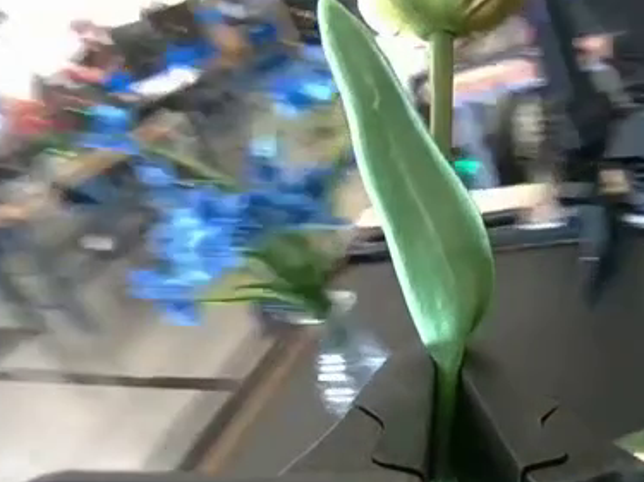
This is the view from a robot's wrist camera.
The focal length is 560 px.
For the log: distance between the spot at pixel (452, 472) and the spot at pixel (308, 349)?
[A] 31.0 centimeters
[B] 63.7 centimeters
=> B
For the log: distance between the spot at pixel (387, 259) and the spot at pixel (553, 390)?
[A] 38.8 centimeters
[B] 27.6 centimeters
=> A
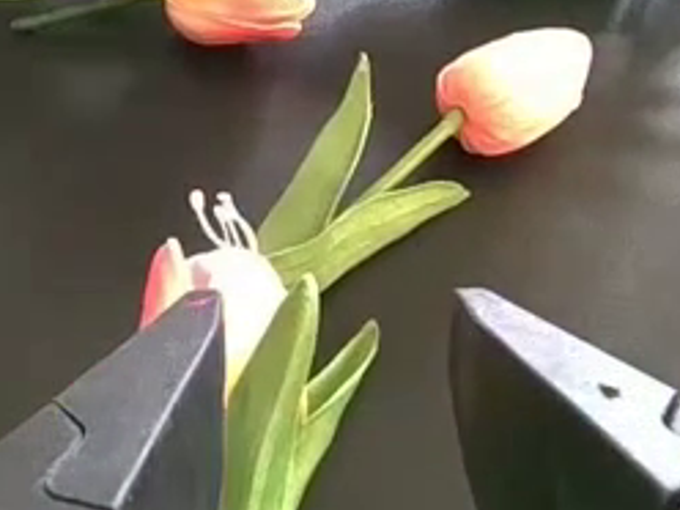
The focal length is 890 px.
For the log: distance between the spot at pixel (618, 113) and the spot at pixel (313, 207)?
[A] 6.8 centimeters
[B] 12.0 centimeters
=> B
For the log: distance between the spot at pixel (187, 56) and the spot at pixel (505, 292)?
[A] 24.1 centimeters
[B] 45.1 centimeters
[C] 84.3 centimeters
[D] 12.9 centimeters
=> D
